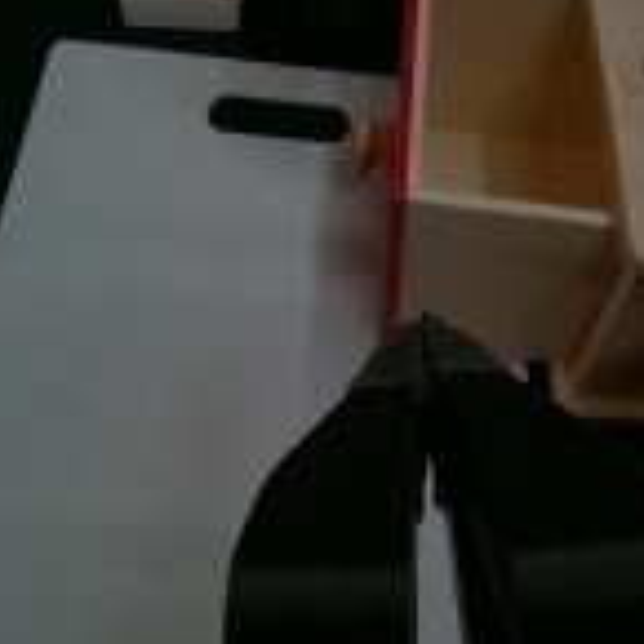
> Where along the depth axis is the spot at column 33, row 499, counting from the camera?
approximately 31.3 cm
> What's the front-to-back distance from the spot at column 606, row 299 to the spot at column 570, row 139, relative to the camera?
approximately 8.9 cm
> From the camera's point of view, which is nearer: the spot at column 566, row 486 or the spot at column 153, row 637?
the spot at column 566, row 486
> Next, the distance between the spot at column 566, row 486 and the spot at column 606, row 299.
approximately 22.7 cm
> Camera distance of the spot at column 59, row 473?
approximately 31.8 cm
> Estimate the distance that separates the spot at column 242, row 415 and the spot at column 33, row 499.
approximately 9.2 cm
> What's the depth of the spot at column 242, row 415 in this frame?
approximately 32.9 cm
